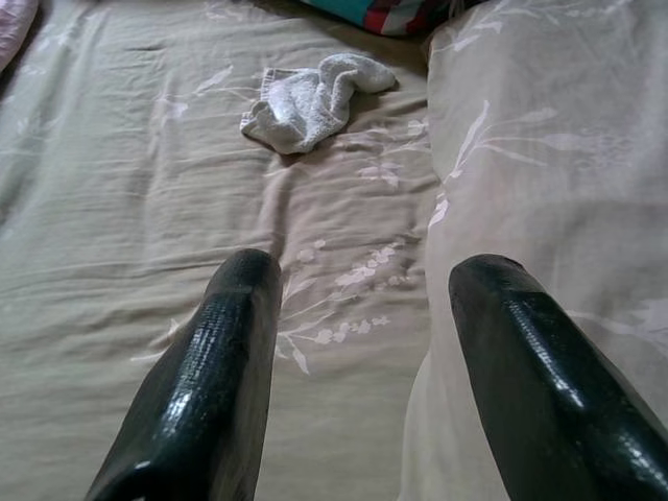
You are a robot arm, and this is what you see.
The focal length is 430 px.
Which is farther from the spot the photo was taken from, pixel (x=379, y=434) or pixel (x=342, y=299)?
1. pixel (x=342, y=299)
2. pixel (x=379, y=434)
1
Farther one, pixel (x=16, y=376) or the cloth at (x=313, y=99)?
1. the cloth at (x=313, y=99)
2. pixel (x=16, y=376)
1
Tell me the distance from the camera to pixel (x=100, y=90).
1. 253 centimetres
2. 62 centimetres
3. 510 centimetres
4. 125 centimetres
2
How far into the scene is pixel (x=295, y=177), counting from the camera?
1. 50 centimetres
2. 76 centimetres
1
Distance of pixel (x=447, y=94) from the lens?
1. 27 centimetres
2. 48 centimetres
2
